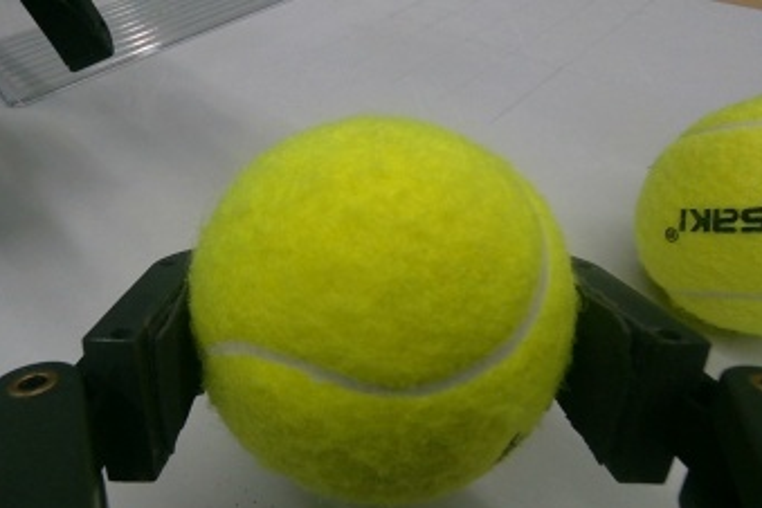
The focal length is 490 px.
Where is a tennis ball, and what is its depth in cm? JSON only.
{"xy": [722, 201], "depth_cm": 11.8}
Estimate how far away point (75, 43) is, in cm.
19.7
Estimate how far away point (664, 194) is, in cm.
13.3
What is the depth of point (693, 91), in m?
0.244
